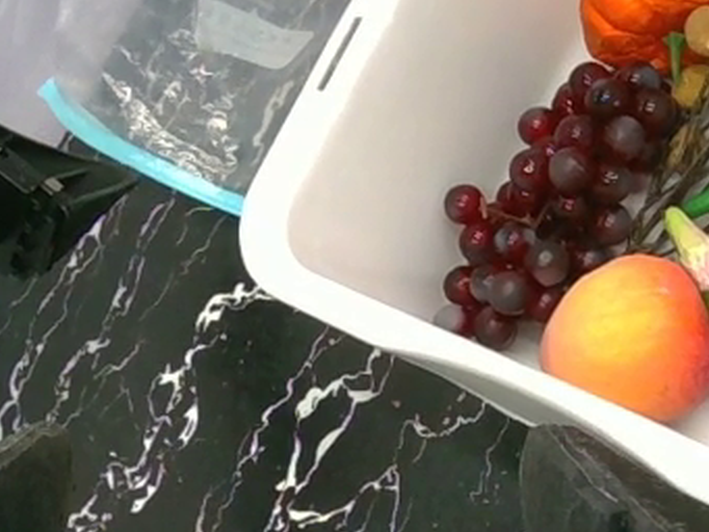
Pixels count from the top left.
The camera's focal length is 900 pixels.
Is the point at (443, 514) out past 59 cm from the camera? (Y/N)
N
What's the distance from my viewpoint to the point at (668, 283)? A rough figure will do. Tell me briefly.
Depth: 37 cm.
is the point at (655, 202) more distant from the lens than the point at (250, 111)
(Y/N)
N
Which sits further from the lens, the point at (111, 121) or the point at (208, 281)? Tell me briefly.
the point at (111, 121)
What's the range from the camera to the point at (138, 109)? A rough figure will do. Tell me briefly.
Roughly 70 cm.
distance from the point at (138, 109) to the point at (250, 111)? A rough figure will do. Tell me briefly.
Straight line: 11 cm.
